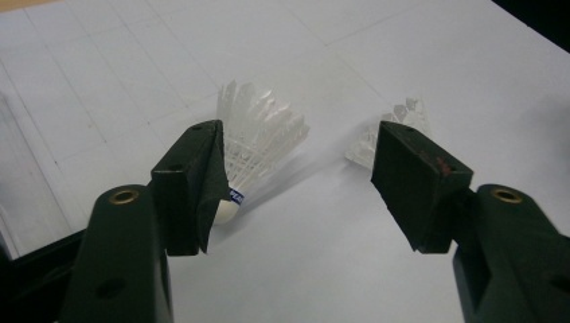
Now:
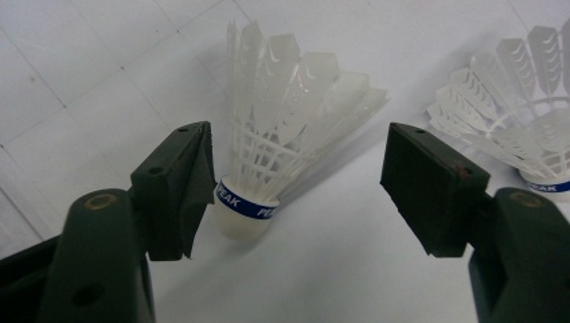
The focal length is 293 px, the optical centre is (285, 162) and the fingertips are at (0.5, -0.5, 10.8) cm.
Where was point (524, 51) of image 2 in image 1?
[407, 112]
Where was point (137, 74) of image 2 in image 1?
[157, 127]
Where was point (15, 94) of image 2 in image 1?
[75, 133]
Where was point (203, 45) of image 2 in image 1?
[201, 114]
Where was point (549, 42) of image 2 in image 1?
[413, 107]
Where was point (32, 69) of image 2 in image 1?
[91, 120]
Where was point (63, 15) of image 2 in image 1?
[119, 95]
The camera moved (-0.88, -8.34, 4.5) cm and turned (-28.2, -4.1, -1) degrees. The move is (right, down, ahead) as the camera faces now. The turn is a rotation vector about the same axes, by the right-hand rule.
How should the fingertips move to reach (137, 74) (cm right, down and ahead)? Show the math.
In image 1: (157, 127)
Lens distortion: small
Corrected for the turn = (157, 127) rotated by (28.2, 4.1, 1) degrees = (160, -42)
Disparity in y = -42 - 74 = -116 px
Pixels from centre = -42 - 162 = -204 px
Depth = (focal length * move down - pixels from centre * move ahead) / disparity = (293 * (-8.34) - (-204) * 4.5) / (-116) = (-2443.62 - (-918)) / (-116) = -1525.62 / (-116) = 13.2 cm
Right of the camera = (x - centre x) * depth / focal length = (137 - 285) * 13.2 / 293 = -6.7 cm
Down from the camera = (y - centre y) * depth / focal length = (74 - 162) * 13.2 / 293 = -4.0 cm
Offset = (right, down, depth) - fingertips = (-6.7, -4.0, 13.2) - (0.5, -0.5, 10.8) = (-7.2, -3.5, 2.4) cm
Between the fingers? no
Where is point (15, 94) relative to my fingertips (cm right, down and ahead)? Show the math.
In image 1: (75, 133)
Lens distortion: small
Corrected for the turn = (75, 133) rotated by (28.2, 4.1, 1) degrees = (71, -33)
Disparity in y = -33 - 94 = -127 px
Pixels from centre = -33 - 162 = -195 px
Depth = (focal length * move down - pixels from centre * move ahead) / disparity = (293 * (-8.34) - (-195) * 4.5) / (-127) = (-2443.62 - (-877.5)) / (-127) = -1566.12 / (-127) = 12.3 cm
Right of the camera: about -11.5 cm
Down from the camera: about -2.8 cm
Offset = (right, down, depth) - fingertips = (-11.5, -2.8, 12.3) - (0.5, -0.5, 10.8) = (-12.0, -2.3, 1.5) cm
Between the fingers? no
